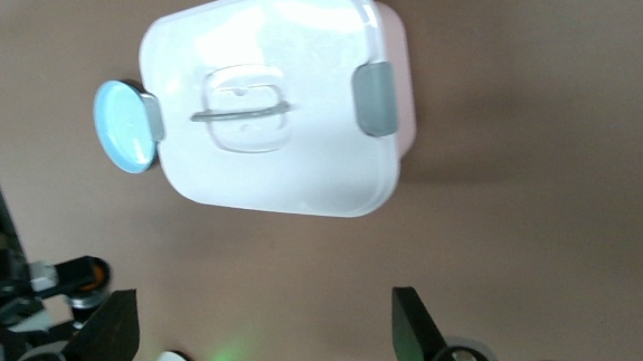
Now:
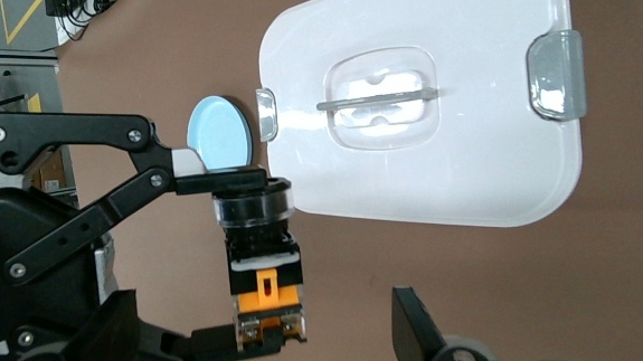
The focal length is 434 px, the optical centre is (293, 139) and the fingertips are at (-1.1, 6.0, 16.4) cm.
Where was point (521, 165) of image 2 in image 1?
[353, 171]
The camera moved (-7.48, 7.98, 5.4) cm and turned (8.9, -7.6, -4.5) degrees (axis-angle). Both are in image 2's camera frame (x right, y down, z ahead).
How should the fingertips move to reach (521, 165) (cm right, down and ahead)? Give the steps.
In image 1: (353, 171)
Lens distortion: small
Without the rotation = (353, 171) rotated by (-8.9, 7.6, 4.5) degrees = (410, 249)
Disparity in x = 410 - 521 = -111 px
Pixels from centre = 410 - 293 = 117 px
Depth = (focal length · move right - pixels from centre · move ahead) / disparity = (434 · (-7.48) - 117 · 5.4) / (-111) = (-3246.32 - 631.8) / (-111) = -3878.12 / (-111) = 34.9 cm
Right of the camera ≈ 18.5 cm
Down from the camera ≈ 2.2 cm
Offset = (right, down, depth) - fingertips = (18.5, 2.2, 34.9) - (-1.1, 6.0, 16.4) = (19.6, -3.8, 18.5) cm
If I closed now, would that point be between the fingertips? no
